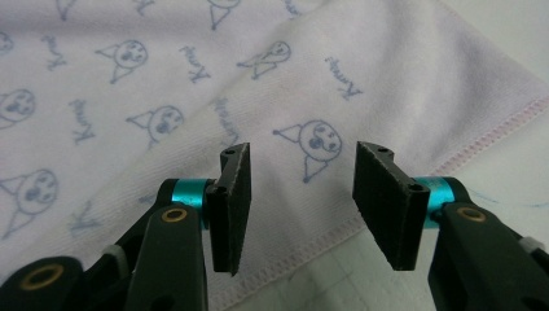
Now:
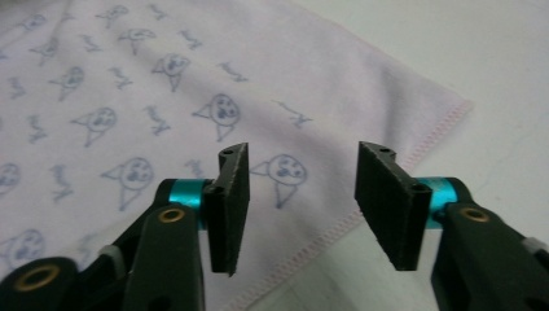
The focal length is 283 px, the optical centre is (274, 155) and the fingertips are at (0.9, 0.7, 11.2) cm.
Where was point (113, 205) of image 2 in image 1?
[138, 157]
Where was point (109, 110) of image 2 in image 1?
[139, 45]
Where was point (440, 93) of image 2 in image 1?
[524, 80]
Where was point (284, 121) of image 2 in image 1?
[332, 89]
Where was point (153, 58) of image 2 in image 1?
out of view
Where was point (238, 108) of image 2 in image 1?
[289, 65]
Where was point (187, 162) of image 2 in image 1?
[224, 120]
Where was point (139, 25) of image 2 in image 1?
out of view
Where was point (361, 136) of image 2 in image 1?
[416, 117]
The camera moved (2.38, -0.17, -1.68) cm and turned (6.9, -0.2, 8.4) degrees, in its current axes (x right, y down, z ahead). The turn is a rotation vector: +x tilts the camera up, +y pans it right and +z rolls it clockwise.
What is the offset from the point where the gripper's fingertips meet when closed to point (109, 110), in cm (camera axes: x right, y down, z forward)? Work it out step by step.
In image 1: (139, 45)
Lens distortion: small
Corrected for the turn = (139, 45) rotated by (-6.9, 0.2, -8.4) degrees = (133, 102)
Disparity in x = 133 - 109 = 24 px
Pixels from centre = 133 - 274 = -141 px
Depth = (focal length * move right - pixels from centre * move ahead) / disparity = (283 * 2.38 - (-141) * (-1.68)) / 24 = (673.54 - 236.88) / 24 = 436.66 / 24 = 18.2 cm
Right of the camera = (x - centre x) * depth / focal length = (109 - 274) * 18.2 / 283 = -10.6 cm
Down from the camera = (y - centre y) * depth / focal length = (110 - 155) * 18.2 / 283 = -2.9 cm
From the fingertips = (right, down, depth) - fingertips = (-10.6, -2.9, 18.2) - (0.9, 0.7, 11.2) = (-11.5, -3.6, 7.0) cm
Would the fingertips close on that exact spot? no
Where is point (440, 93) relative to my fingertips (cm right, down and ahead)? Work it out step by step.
In image 1: (524, 80)
Lens distortion: small
Corrected for the turn = (524, 80) rotated by (-6.9, 0.2, -8.4) degrees = (507, 81)
Disparity in x = 507 - 440 = 67 px
Pixels from centre = 507 - 274 = 233 px
Depth = (focal length * move right - pixels from centre * move ahead) / disparity = (283 * 2.38 - 233 * (-1.68)) / 67 = (673.54 - (-391.44)) / 67 = 1064.98 / 67 = 15.9 cm
Right of the camera = (x - centre x) * depth / focal length = (440 - 274) * 15.9 / 283 = 9.3 cm
Down from the camera = (y - centre y) * depth / focal length = (93 - 155) * 15.9 / 283 = -3.5 cm
From the fingertips = (right, down, depth) - fingertips = (9.3, -3.5, 15.9) - (0.9, 0.7, 11.2) = (8.4, -4.2, 4.7) cm
Would the fingertips close on that exact spot? no
